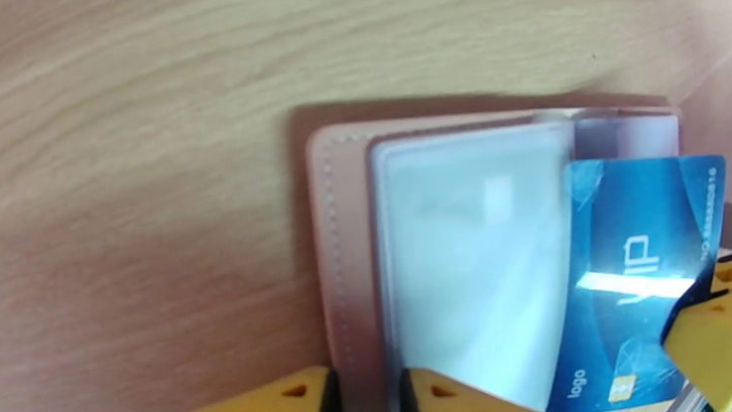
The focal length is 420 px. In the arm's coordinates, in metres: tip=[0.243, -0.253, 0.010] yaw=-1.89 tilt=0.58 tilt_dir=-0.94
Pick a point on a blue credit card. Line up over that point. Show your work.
Blue credit card: at (637, 255)
Spot straight below the gripper: (370, 381)
Error right in the image ≈ 0.071 m
Error up in the image ≈ 0.028 m
Image right, in the arm's axes = (cos(yaw), sin(yaw)) = (cos(-1.89), sin(-1.89)) = (-0.314, -0.949)
Image up, in the arm's axes = (-sin(yaw), cos(yaw)) = (0.949, -0.314)
Move = error right × image right + error up × image up = 0.071 × (-0.314, -0.949) + 0.028 × (0.949, -0.314) = (0.004, -0.076) m
New position = tip + move = (0.243, -0.253) + (0.004, -0.076) = (0.247, -0.329) m
Distance to move = √(0.004² + (-0.076)²) = 0.076 m
Lined up before the move (within 0.02 m)? 0.076 ≥ 0.02, so no
